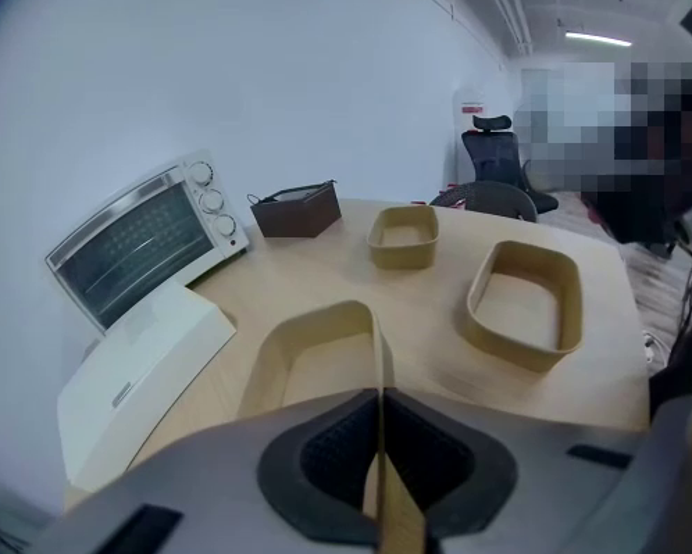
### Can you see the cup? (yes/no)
No

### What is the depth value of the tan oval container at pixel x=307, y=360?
About 7.0 in

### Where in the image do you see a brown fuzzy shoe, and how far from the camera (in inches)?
I can't see the brown fuzzy shoe here.

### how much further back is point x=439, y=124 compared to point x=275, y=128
About 26.9 in

